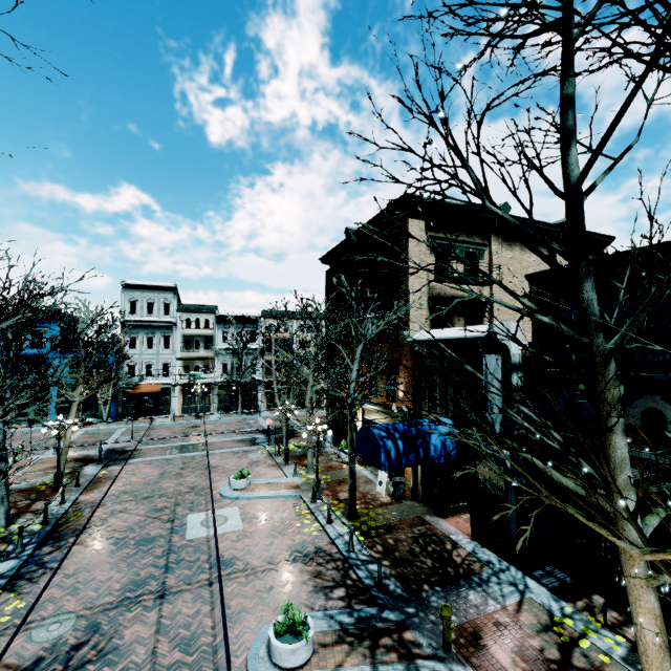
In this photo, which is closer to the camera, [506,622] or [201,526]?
[506,622]

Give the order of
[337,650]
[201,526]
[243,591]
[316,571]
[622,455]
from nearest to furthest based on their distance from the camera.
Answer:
[622,455] → [337,650] → [243,591] → [316,571] → [201,526]

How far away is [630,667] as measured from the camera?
7.25 meters

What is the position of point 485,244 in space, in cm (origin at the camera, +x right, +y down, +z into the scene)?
(781, -471, 1741)

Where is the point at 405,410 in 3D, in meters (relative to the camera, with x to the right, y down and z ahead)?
(3.20, 3.44, 15.39)

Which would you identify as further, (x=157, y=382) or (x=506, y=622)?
(x=157, y=382)

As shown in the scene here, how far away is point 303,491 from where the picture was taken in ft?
53.9

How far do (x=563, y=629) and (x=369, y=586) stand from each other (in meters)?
4.86

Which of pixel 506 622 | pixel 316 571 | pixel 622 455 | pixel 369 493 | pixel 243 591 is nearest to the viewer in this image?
pixel 622 455

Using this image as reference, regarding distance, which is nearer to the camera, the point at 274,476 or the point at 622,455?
the point at 622,455

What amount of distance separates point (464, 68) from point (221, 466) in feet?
71.4

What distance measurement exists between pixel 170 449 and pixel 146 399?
1586cm

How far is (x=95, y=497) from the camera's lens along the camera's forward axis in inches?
635

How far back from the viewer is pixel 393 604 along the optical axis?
907 cm

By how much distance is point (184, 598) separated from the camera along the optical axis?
9.52 metres

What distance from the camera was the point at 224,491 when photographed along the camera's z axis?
16.5 meters

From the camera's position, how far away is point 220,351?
35.8 m

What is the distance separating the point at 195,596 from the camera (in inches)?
378

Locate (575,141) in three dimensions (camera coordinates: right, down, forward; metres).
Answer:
(3.62, -2.94, 5.07)

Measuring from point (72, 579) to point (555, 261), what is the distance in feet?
50.1

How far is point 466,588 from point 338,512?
5.87 metres

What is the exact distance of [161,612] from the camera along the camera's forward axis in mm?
8984

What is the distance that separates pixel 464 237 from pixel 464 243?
46 cm
